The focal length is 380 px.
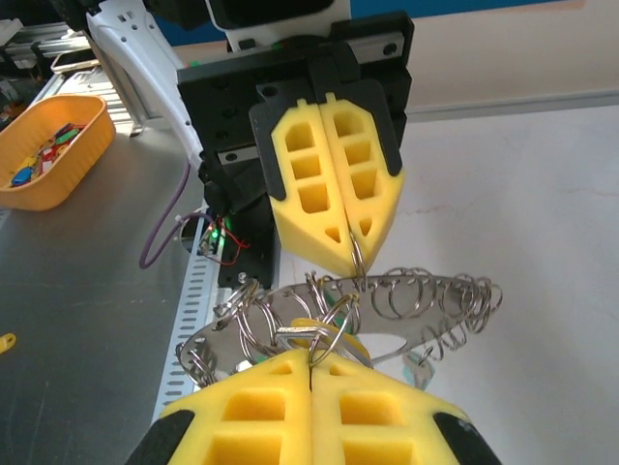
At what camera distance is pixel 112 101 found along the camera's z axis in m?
0.797

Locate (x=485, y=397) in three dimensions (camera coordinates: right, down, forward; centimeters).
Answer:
(17.7, 16.4, 37.5)

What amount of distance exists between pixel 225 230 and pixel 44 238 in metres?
0.303

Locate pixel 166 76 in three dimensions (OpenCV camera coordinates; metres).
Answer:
(-0.152, -0.169, 0.408)

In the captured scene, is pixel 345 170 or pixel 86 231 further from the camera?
pixel 86 231

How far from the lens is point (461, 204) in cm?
52.8

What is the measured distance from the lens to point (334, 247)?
0.426 feet

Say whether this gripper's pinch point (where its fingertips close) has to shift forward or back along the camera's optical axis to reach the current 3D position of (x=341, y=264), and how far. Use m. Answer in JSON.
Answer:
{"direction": "forward", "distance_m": 0.039}

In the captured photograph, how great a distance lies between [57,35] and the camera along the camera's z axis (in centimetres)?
100.1

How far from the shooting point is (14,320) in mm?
494

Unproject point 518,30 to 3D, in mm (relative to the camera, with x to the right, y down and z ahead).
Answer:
(354, -338, 630)

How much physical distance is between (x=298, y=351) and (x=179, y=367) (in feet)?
1.286

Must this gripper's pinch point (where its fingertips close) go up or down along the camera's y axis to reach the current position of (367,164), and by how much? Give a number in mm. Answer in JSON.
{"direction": "up", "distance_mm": 58}

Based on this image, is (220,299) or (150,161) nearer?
(220,299)

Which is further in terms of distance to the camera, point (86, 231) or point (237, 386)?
point (86, 231)

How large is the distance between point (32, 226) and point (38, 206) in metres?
0.032

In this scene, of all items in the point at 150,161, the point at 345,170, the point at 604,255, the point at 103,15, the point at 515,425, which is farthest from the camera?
the point at 150,161

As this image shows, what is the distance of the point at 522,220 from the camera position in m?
0.500

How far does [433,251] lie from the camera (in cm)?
48.8

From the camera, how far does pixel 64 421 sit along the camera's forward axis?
1.335ft

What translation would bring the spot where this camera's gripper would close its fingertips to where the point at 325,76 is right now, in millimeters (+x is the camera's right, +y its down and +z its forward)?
(5, -92, 48)

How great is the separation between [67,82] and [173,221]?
564mm

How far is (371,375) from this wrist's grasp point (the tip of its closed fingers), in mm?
21

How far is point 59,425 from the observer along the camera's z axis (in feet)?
1.330

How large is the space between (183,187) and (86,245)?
16.5 centimetres

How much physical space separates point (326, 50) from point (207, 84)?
47 mm

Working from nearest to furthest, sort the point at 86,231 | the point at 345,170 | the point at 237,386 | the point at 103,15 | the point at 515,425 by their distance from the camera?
the point at 237,386 < the point at 345,170 < the point at 515,425 < the point at 103,15 < the point at 86,231
